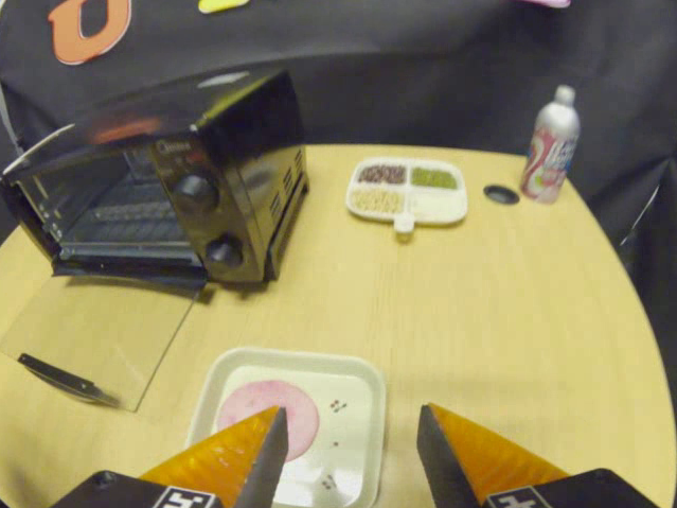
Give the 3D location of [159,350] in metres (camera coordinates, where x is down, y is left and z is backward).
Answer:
(0.105, 0.180, -0.292)

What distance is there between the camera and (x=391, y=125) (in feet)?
2.073

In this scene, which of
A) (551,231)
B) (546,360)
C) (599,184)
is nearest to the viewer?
(546,360)

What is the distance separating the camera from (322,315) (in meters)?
0.307

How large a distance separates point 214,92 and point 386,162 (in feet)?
0.957

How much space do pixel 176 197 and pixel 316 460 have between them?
247 millimetres

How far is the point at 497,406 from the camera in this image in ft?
0.717

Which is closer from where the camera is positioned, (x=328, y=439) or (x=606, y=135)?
(x=328, y=439)

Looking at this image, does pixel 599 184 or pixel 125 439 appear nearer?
pixel 125 439

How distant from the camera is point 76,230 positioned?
14.51 inches

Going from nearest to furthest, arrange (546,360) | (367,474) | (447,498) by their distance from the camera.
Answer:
(447,498) < (367,474) < (546,360)

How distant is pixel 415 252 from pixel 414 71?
435 millimetres

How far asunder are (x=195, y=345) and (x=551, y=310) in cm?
34.8

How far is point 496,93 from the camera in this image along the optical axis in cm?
53.8

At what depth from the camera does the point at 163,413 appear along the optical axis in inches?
9.36

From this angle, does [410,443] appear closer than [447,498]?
No

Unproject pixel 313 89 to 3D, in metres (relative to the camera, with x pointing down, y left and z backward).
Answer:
(-0.370, 0.052, -0.598)

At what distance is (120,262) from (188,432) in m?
0.240

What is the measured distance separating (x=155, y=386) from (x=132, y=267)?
0.163 metres

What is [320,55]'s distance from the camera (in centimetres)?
54.2

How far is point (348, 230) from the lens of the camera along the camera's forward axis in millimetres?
398

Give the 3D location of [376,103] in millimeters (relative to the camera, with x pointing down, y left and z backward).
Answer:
(-336, -72, -602)

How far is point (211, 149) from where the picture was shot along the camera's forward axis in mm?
220
